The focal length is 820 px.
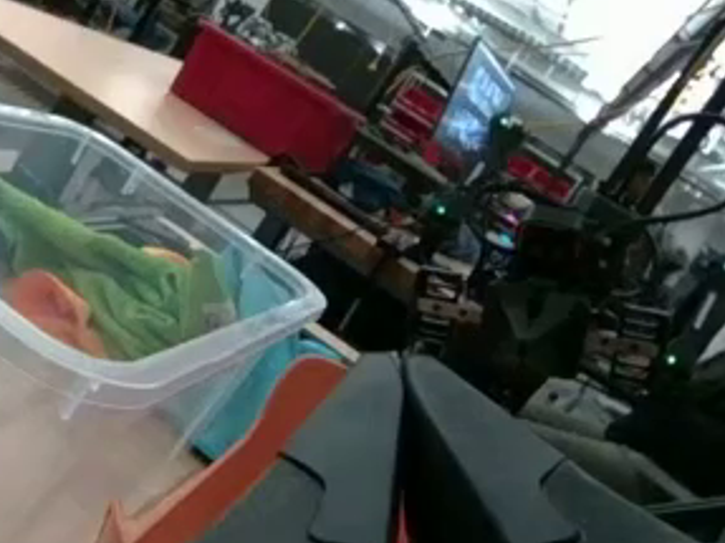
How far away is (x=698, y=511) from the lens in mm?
711

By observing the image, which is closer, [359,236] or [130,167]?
[130,167]

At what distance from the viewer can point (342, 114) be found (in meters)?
2.184

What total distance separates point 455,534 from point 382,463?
1.1 centimetres

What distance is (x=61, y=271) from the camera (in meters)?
0.428

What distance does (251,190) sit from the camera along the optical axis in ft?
5.971

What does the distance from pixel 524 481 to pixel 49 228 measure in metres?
0.403

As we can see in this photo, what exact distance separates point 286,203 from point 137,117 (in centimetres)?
40.0

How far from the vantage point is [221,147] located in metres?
1.777

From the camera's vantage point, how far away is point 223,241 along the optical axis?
452 mm

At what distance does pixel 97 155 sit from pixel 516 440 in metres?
0.418

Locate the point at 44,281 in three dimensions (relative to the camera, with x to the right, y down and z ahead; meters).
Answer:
(-0.165, 0.005, 0.416)

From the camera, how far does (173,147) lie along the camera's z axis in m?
1.479

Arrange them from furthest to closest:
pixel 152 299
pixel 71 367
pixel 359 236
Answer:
pixel 359 236 > pixel 152 299 > pixel 71 367

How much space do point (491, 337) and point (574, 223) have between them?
102mm

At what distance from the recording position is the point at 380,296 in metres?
1.889

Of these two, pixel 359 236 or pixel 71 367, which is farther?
pixel 359 236

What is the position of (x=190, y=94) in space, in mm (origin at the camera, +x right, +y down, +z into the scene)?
(-460, -471, 2156)

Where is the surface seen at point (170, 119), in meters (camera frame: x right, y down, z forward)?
(-0.409, -0.322, 1.716)

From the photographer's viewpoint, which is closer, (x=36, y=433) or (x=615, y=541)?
(x=615, y=541)

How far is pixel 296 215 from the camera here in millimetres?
1800

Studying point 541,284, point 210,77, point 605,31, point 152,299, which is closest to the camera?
point 152,299

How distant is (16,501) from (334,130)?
200.3cm
